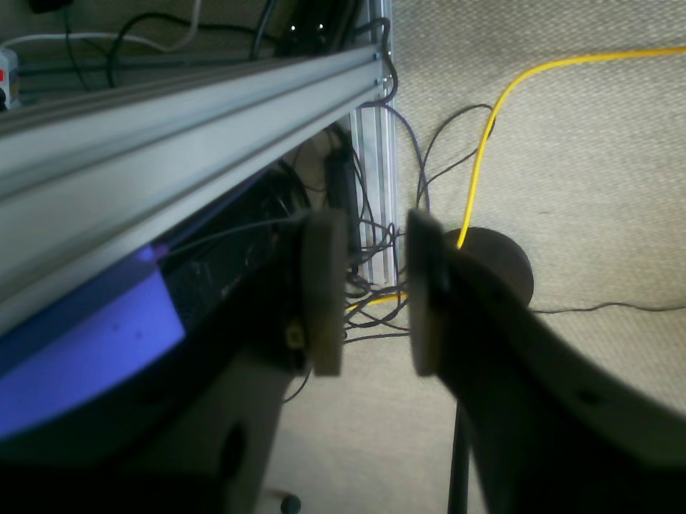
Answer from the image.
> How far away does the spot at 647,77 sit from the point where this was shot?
0.499 meters
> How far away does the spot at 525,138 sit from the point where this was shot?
0.590 meters
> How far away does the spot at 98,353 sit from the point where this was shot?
0.160 meters
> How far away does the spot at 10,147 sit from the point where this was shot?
0.136 meters
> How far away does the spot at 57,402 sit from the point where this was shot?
0.148 meters
